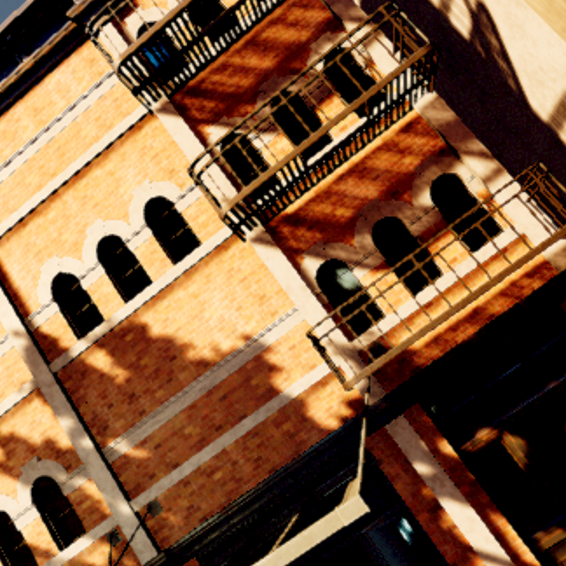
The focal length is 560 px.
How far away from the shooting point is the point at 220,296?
8.33 metres

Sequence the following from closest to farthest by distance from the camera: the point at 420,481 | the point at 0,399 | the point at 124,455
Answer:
the point at 420,481
the point at 124,455
the point at 0,399

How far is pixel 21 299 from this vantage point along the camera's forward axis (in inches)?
352

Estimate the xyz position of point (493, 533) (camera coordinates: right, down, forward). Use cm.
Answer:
(268, 323, 713)

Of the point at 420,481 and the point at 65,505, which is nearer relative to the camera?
the point at 420,481

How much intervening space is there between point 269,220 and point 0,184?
4.77 m

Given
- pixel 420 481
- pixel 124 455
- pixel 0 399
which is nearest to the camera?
pixel 420 481

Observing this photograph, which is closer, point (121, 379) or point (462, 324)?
point (462, 324)

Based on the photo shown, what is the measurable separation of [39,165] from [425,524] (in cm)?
815

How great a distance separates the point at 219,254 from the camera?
8.45 meters

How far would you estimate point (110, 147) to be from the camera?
29.8 feet

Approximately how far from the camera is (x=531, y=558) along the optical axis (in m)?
7.01

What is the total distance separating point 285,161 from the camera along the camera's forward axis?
701 cm

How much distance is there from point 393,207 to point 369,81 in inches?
79.7

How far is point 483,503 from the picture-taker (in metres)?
7.22

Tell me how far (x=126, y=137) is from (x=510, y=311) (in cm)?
633

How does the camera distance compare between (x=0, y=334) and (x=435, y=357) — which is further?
(x=0, y=334)

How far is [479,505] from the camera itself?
23.7 feet

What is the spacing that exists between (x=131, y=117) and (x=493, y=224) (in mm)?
5722

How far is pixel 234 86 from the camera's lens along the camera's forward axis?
885cm

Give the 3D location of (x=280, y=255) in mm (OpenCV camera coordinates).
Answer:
(-62, -367, 8104)

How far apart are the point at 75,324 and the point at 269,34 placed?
5479 millimetres

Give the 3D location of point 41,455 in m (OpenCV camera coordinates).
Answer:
(-3.83, 2.73, 8.44)
